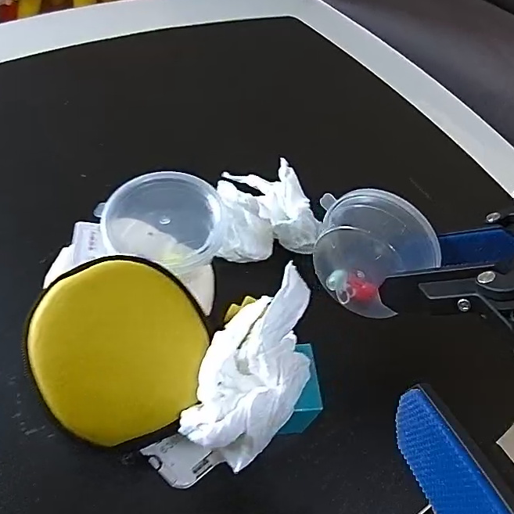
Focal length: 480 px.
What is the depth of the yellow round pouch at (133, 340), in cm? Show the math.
Actual size ≈ 7.0 cm
Endpoints: (39, 390), (198, 307)
Size in pixels = √((198 − 39)² + (390 − 307)²) = 179 px
Depth = focal length × actual size / size in pixels = 480 × 7.0 / 179 = 18.8 cm
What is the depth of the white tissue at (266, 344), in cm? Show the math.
Actual size ≈ 6.9 cm
Endpoints: (217, 448), (299, 276)
Size in pixels = √((299 − 217)² + (448 − 276)²) = 191 px
Depth = focal length × actual size / size in pixels = 480 × 6.9 / 191 = 17.3 cm
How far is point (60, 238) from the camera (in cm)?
26.5
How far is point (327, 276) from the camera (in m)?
0.217
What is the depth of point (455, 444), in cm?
8.2
